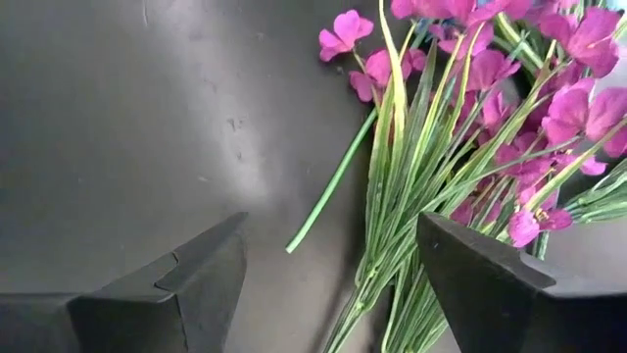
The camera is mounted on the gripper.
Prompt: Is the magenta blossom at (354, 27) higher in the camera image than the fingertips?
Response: Yes.

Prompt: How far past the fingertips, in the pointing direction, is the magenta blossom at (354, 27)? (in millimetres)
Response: 114 millimetres from the fingertips.

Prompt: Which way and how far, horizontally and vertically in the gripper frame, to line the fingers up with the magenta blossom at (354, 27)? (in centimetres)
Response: It's 1.4 centimetres to the right and 7.0 centimetres up.

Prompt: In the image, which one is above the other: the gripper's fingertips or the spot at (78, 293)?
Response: In the image, the gripper's fingertips are above the spot at (78, 293).

